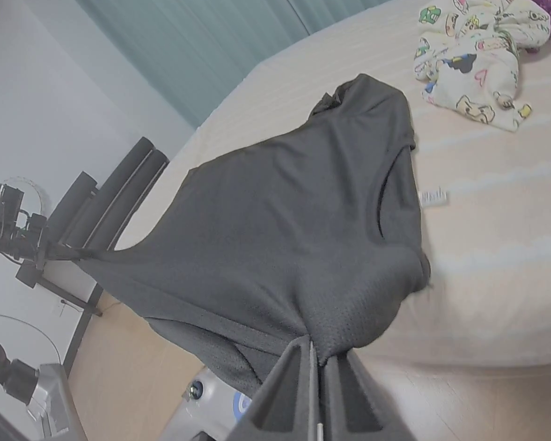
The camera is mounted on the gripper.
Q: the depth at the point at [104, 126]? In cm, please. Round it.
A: roughly 195 cm
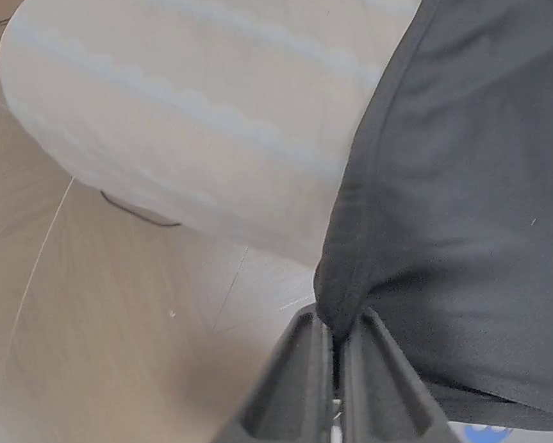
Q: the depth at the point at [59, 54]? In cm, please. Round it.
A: roughly 23 cm
